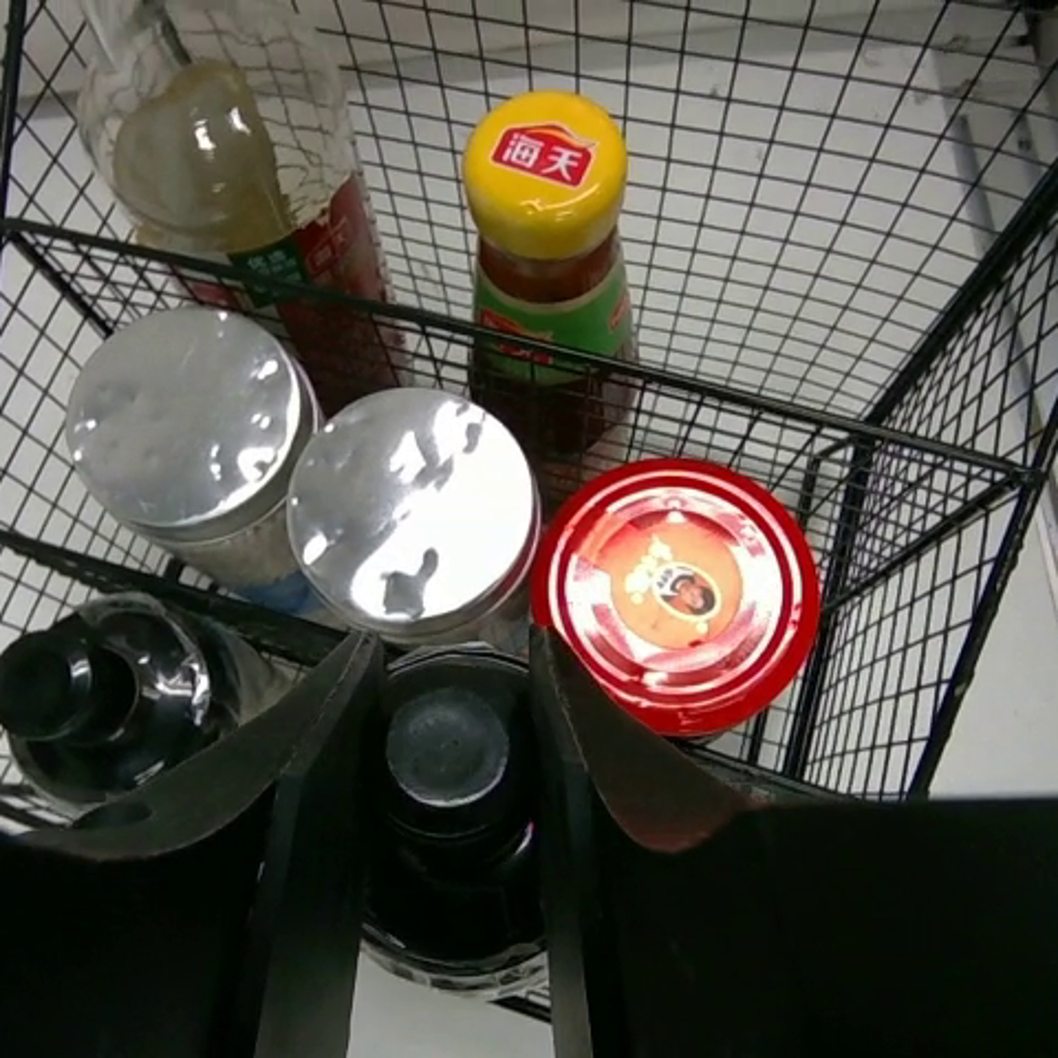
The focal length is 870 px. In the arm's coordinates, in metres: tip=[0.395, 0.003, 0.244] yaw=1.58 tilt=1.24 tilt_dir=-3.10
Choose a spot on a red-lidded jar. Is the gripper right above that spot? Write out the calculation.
Red-lidded jar: pixel (677, 591)
Going straight down, the gripper lands at: (525, 773)
Gap right in the image: about 0.043 m
Gap up in the image: about 0.021 m
Image right, in the arm's axes = (cos(yaw), sin(yaw)) = (cos(1.58), sin(1.58)) = (-0.009, 1.000)
Image up, in the arm's axes = (-sin(yaw), cos(yaw)) = (-1.000, -0.009)
Move = gap right * image right + gap up * image up = 0.043 * (-0.009, 1.000) + 0.021 * (-1.000, -0.009) = (-0.021, 0.043) m
Target = tip + move = (0.395, 0.003) + (-0.021, 0.043) = (0.374, 0.046) m
Distance to move = sqrt((-0.021)^2 + 0.043^2) = 0.048 m
Lined up (within 0.02 m)? 0.048 >= 0.02, so no
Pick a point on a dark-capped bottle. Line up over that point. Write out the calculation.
Dark-capped bottle: pixel (448, 761)
Going straight down, the gripper lands at: (525, 773)
Gap right in the image: about 0.003 m
Gap up in the image: about -0.023 m
Image right, in the arm's axes = (cos(yaw), sin(yaw)) = (cos(1.58), sin(1.58)) = (-0.009, 1.000)
Image up, in the arm's axes = (-sin(yaw), cos(yaw)) = (-1.000, -0.009)
Move = gap right * image right + gap up * image up = 0.003 * (-0.009, 1.000) + (-0.023) * (-1.000, -0.009) = (0.023, 0.003) m
Target = tip + move = (0.395, 0.003) + (0.023, 0.003) = (0.418, 0.006) m
Distance to move = sqrt(0.023^2 + 0.003^2) = 0.023 m
Lined up to begin with (within 0.02 m)? 0.023 >= 0.02, so no
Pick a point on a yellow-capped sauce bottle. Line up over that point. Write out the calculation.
Yellow-capped sauce bottle: pixel (545, 243)
Going straight down, the gripper lands at: (525, 773)
Gap right in the image: about 0.017 m
Gap up in the image: about 0.079 m
Image right, in the arm's axes = (cos(yaw), sin(yaw)) = (cos(1.58), sin(1.58)) = (-0.009, 1.000)
Image up, in the arm's axes = (-sin(yaw), cos(yaw)) = (-1.000, -0.009)
Move = gap right * image right + gap up * image up = 0.017 * (-0.009, 1.000) + 0.079 * (-1.000, -0.009) = (-0.079, 0.016) m
Target = tip + move = (0.395, 0.003) + (-0.079, 0.016) = (0.316, 0.019) m
Distance to move = sqrt((-0.079)^2 + 0.016^2) = 0.081 m
Lined up to begin with (within 0.02 m)? 0.081 >= 0.02, so no
